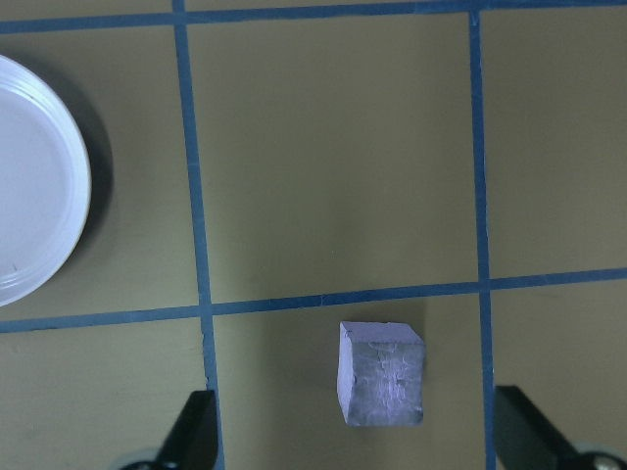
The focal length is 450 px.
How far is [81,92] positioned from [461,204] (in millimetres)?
324

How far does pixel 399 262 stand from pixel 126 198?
231mm

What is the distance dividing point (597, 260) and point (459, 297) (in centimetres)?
12.6

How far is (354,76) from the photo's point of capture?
1.224ft

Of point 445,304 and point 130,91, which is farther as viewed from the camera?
point 445,304

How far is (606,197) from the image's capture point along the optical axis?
1.289 feet

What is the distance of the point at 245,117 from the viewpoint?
370mm

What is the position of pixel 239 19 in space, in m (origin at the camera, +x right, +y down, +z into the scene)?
(-0.064, -0.172, 0.365)

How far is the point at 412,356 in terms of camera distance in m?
0.331

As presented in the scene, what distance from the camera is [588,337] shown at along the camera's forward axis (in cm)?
40.0

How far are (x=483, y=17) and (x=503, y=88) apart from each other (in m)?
0.061

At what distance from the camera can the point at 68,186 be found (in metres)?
0.360

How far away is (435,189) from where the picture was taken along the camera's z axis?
38.3 centimetres

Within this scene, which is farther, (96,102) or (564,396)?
(564,396)

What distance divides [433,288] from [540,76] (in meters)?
0.201

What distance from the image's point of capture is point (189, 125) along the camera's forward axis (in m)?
0.367

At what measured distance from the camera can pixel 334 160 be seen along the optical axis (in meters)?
0.376

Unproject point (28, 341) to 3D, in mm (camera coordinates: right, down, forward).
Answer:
(-238, 89, 370)

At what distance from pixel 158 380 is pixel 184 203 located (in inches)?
5.91

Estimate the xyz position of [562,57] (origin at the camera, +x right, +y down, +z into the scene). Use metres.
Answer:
(0.207, -0.149, 0.383)

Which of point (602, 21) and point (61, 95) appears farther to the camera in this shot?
point (602, 21)
